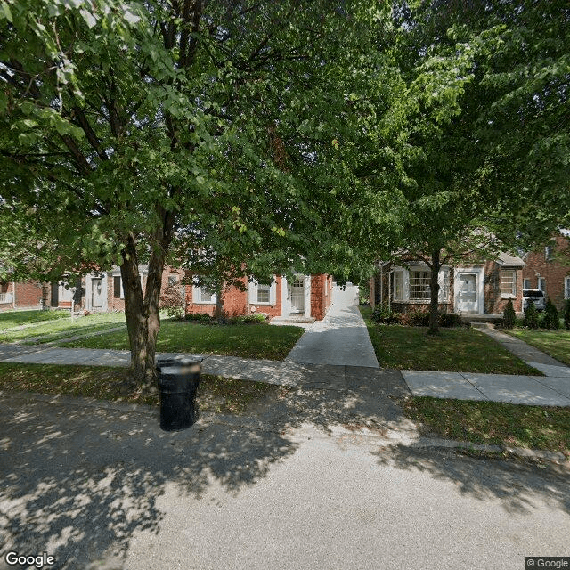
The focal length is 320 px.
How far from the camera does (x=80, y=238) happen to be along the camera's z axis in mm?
3896

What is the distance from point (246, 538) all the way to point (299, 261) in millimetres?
3412

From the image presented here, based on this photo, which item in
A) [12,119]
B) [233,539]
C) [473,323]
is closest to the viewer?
[233,539]

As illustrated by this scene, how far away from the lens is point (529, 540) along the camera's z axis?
3027 mm

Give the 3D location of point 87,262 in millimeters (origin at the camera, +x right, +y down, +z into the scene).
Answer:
(-3484, -401, 5598)

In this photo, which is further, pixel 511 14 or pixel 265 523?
pixel 511 14

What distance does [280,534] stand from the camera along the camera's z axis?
3.06 metres

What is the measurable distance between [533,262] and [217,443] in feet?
112

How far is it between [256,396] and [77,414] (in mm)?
3304

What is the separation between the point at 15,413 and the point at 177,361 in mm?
3277

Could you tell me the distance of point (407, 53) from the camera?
6.22 m

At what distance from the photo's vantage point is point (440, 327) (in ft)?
54.4

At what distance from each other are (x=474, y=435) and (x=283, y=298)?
1458cm

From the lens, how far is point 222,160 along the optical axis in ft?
17.1

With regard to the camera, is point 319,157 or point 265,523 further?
point 319,157

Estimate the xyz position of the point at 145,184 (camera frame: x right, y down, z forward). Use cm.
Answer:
(-191, -137, 433)

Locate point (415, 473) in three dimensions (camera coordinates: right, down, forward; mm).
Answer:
(1681, 2426, 4082)

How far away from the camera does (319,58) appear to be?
19.4 feet

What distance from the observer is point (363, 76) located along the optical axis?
5086mm

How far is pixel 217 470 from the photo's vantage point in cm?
409

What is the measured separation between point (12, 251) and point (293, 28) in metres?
13.3

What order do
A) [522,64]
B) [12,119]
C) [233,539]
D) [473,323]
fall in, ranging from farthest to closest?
[473,323] > [522,64] > [12,119] > [233,539]

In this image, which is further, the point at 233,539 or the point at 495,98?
the point at 495,98
